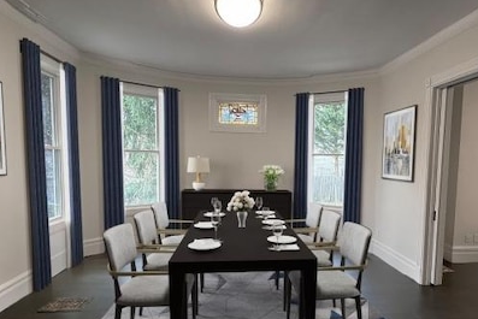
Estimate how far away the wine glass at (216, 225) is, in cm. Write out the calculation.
Edges: (216, 210), (216, 239)
Actual size ~ 26.6 cm
Size in the image = 239 - 210 = 29 px
Focal length ~ 370 px
Distance from the camera = focal length * actual size / size in the image = 370 * 26.6 / 29 = 339.4 cm
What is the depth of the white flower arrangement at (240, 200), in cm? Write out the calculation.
Edges: (227, 204), (255, 204)
Actual size ~ 27.4 cm
Size in the image = 255 - 227 = 28 px
Distance from the camera = focal length * actual size / size in the image = 370 * 27.4 / 28 = 362.1 cm
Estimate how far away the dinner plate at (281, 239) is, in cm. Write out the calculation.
Edges: (267, 237), (296, 241)
Actual size ~ 22.5 cm
Size in the image = sqrt((296 - 267)**2 + (241 - 237)**2) = 29 px
Distance from the camera = focal length * actual size / size in the image = 370 * 22.5 / 29 = 287.1 cm
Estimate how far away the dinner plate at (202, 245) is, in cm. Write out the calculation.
Edges: (187, 245), (221, 243)
Actual size ~ 24.3 cm
Size in the image = sqrt((221 - 187)**2 + (245 - 243)**2) = 34 px
Distance from the camera = focal length * actual size / size in the image = 370 * 24.3 / 34 = 264.4 cm
